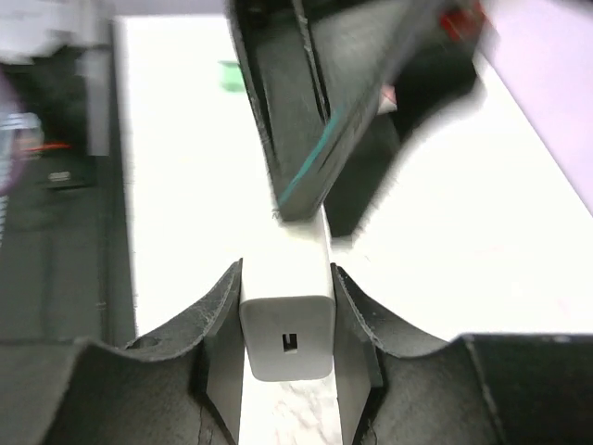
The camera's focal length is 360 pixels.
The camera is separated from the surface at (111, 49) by 59.5 cm.
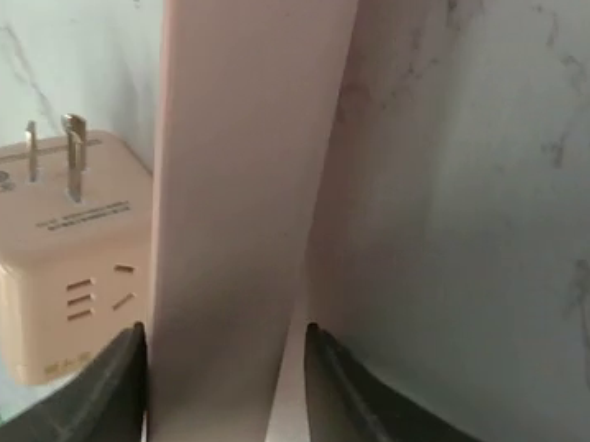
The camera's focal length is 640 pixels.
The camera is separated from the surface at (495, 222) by 10.8 cm.
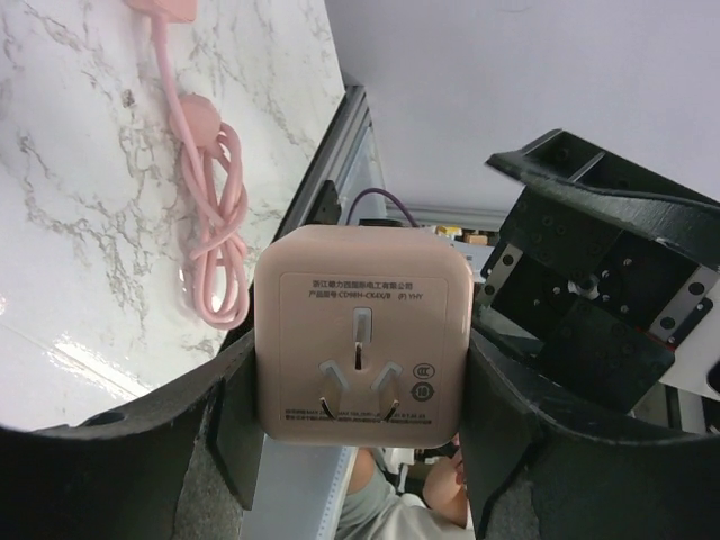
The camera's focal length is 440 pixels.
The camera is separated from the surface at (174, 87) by 31.6 cm.
